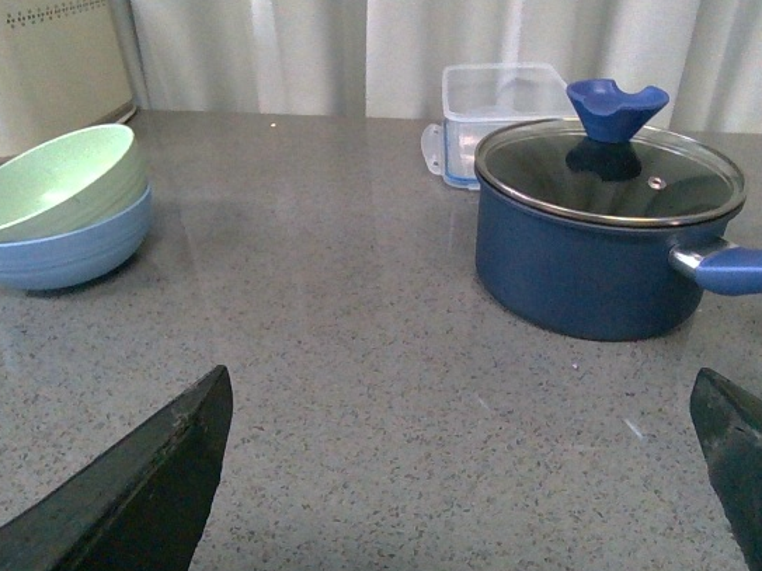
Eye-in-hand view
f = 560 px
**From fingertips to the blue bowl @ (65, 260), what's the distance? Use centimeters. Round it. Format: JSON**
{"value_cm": 34}

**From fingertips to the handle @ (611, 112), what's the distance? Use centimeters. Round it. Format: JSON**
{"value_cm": 27}

